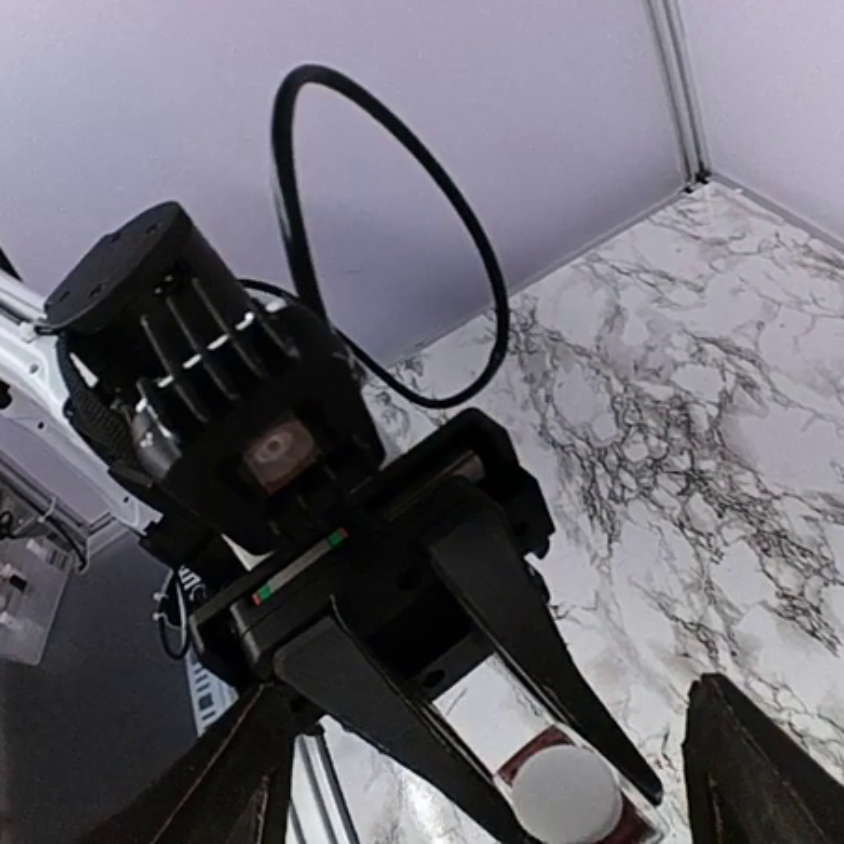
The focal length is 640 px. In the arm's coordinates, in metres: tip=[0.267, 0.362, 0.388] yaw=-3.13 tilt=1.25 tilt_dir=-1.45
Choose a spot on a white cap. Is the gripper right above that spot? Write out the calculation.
White cap: pixel (565, 796)
Spot straight below the gripper: (670, 841)
Error right in the picture ≈ 0.011 m (measured in the arm's xy plane; from this camera angle, the point appears left of the landing spot)
Error up in the picture ≈ -0.014 m (measured in the arm's xy plane; from this camera angle, the point appears above the landing spot)
Picture right, in the arm's axes = (cos(yaw), sin(yaw)) = (cos(-3.13), sin(-3.13)) = (-1.000, -0.012)
Picture up, in the arm's axes = (-sin(yaw), cos(yaw)) = (0.012, -1.000)
Move = error right · picture right + error up · picture up = 0.011 · (-1.000, -0.012) + (-0.014) · (0.012, -1.000) = (-0.011, 0.014) m
Goal = tip + move = (0.267, 0.362) + (-0.011, 0.014) = (0.256, 0.376) m
Length of the move = √((-0.011)² + 0.014²) = 0.018 m
Lined up (within 0.02 m)? 0.018 < 0.02, so yes
